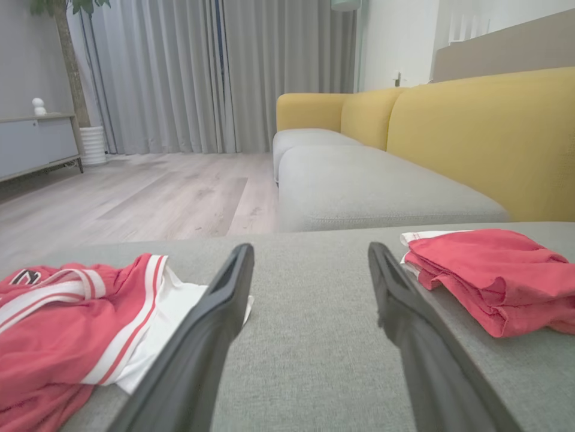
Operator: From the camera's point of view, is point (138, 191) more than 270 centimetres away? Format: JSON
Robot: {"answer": false}
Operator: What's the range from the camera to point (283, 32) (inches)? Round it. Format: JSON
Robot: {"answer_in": 133}
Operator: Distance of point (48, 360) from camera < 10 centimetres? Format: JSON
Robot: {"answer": false}
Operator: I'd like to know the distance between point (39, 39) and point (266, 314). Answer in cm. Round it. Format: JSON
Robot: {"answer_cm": 366}
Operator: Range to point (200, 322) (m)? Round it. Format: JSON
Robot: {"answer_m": 0.07}
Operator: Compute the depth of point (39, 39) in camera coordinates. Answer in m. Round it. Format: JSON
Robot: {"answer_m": 2.69}
